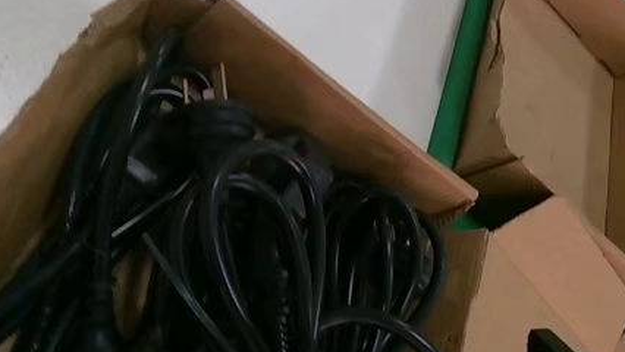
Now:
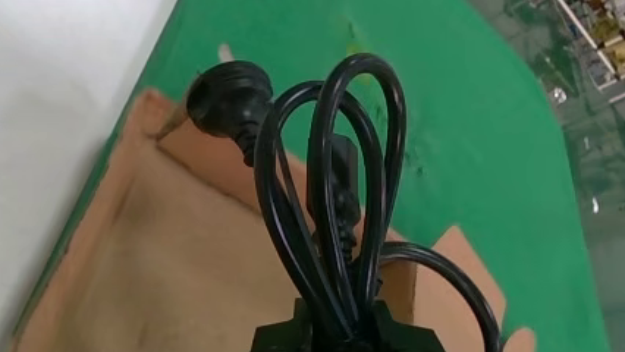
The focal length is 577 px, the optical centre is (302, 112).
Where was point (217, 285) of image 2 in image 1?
[543, 51]
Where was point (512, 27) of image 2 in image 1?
out of view
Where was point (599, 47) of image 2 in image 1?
out of view
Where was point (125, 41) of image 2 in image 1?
out of view
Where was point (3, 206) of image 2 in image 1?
out of view
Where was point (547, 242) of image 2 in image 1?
out of view
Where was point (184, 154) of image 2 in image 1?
out of view
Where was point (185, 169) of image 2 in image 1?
out of view
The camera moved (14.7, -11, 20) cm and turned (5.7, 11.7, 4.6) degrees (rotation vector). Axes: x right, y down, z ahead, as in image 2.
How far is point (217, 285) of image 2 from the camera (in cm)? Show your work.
Same point in image 1: (543, 51)
Lens distortion: small
Corrected for the turn = (543, 51) rotated by (-5.7, -11.7, -4.6) degrees = (410, 97)
Disparity in x = 410 - 217 = 193 px
Pixels from centre = 410 - 302 = 108 px
Depth = (focal length * move right - pixels from centre * move ahead) / disparity = (577 * 14.7 - 108 * 20) / 193 = (8481.9 - 2160) / 193 = 6321.9 / 193 = 32.8 cm
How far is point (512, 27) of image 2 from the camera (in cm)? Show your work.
Same point in image 1: out of view, so can't triangulate
Depth by eye: about 356.7 cm
